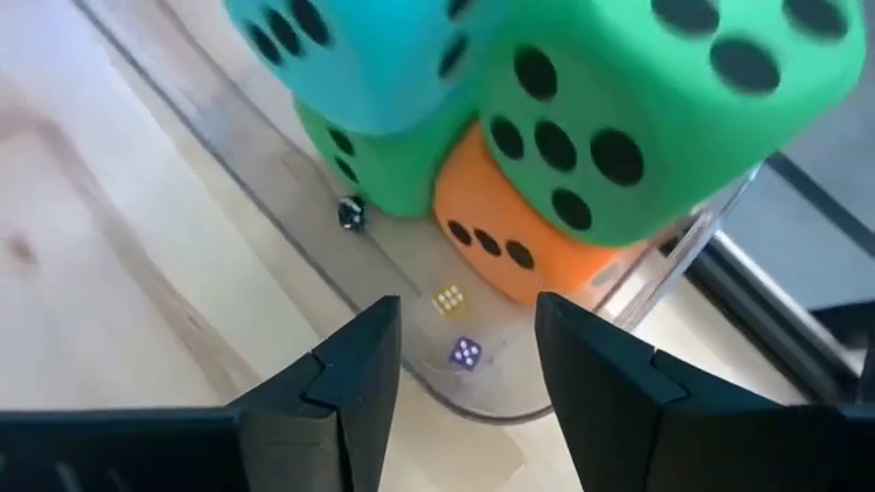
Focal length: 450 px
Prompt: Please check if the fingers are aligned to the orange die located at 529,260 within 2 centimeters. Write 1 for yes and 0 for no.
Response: 0

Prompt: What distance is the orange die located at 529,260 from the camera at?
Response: 19.0 centimeters.

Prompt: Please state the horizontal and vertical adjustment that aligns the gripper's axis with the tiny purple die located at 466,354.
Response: Right 0.7 centimeters, down 8.1 centimeters.

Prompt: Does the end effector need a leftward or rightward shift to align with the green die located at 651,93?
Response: Right.

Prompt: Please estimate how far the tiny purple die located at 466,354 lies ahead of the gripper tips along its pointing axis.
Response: 10.5 centimeters.

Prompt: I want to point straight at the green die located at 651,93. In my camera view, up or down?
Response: Up.

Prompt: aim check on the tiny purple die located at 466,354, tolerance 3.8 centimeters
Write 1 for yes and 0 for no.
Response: 0

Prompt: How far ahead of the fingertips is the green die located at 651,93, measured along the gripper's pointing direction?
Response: 1.6 centimeters.

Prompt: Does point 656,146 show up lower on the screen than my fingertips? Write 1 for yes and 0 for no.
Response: 0.

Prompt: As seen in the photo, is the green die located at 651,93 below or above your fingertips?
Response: Above.

